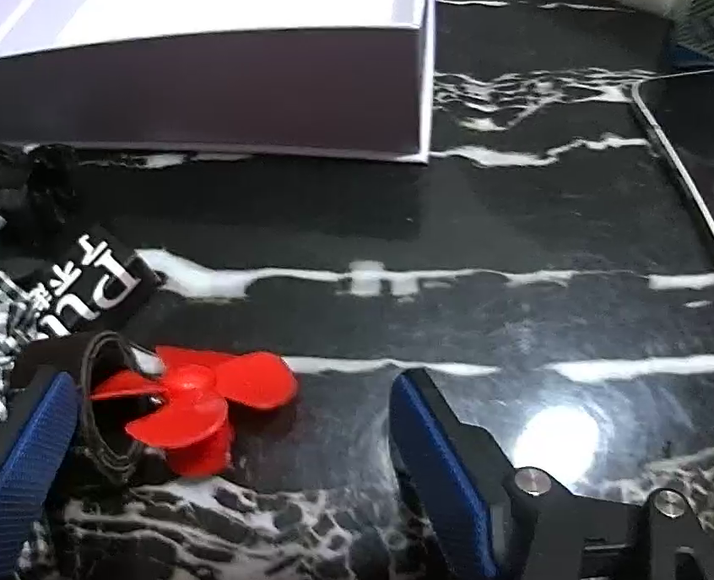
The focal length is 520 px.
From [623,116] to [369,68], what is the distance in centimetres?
11.6

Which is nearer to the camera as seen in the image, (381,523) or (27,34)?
(381,523)

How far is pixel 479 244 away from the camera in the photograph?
6.62 inches

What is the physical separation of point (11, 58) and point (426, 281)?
17.8 centimetres

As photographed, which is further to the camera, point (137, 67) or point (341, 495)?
point (137, 67)

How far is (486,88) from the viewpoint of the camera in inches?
7.87

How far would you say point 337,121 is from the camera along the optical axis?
0.173 metres

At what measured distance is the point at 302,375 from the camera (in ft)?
0.504

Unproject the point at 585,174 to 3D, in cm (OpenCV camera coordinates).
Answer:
(8.7, -3.9, 17.7)

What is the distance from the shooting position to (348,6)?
22.8 centimetres

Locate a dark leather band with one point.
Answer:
(110, 418)

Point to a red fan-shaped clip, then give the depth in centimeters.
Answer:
(202,405), 11.7 centimeters

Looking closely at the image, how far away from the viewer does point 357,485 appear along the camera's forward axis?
0.453ft

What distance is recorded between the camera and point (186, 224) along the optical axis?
0.181 meters

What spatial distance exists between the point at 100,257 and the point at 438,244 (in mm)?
111

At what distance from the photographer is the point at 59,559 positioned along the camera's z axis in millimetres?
128

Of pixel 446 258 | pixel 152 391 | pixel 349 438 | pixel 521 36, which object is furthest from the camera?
pixel 521 36

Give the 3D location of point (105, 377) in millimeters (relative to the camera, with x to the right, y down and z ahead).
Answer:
(-69, 26, 132)

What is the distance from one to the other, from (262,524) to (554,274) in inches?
4.56
